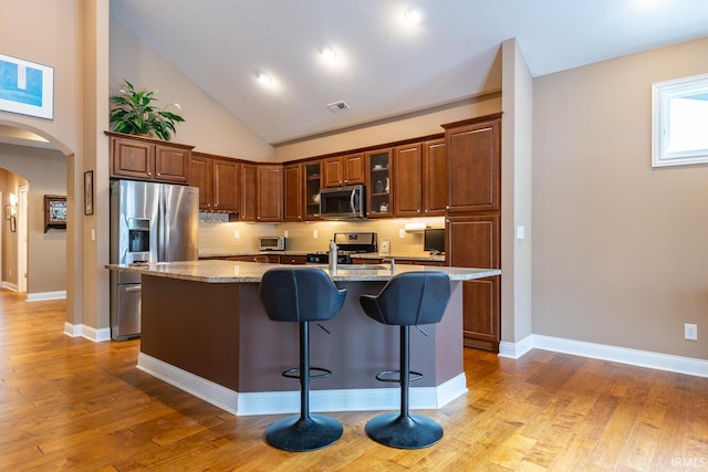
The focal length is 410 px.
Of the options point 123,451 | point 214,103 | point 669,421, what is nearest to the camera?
point 123,451

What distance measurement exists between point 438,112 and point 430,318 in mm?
3487

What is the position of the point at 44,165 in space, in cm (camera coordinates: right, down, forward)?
(-551, -126, 729)

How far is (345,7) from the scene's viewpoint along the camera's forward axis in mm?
4008

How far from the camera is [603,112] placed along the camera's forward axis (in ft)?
12.4

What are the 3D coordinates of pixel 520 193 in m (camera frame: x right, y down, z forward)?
(1.60, -0.40, 3.92)

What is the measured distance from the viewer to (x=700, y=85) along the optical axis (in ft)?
11.0

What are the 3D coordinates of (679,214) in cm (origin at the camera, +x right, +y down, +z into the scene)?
(271, -18, 340)

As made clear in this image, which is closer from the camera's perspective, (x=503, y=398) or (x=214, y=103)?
(x=503, y=398)

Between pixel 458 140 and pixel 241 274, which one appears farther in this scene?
pixel 458 140

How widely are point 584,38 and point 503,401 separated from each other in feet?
10.3

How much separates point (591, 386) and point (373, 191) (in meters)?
3.23

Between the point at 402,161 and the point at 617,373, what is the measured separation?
3060mm

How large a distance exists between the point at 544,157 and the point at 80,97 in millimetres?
5049

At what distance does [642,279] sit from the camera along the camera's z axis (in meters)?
3.58

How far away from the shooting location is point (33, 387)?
3.00 metres

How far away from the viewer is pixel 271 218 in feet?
21.1

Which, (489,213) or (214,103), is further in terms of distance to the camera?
(214,103)

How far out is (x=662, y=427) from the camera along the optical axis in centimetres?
241

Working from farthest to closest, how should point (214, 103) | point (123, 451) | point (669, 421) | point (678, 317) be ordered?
point (214, 103) → point (678, 317) → point (669, 421) → point (123, 451)

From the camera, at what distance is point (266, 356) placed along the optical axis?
2594 millimetres

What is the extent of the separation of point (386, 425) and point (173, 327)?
1821 mm

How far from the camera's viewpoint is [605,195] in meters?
3.76
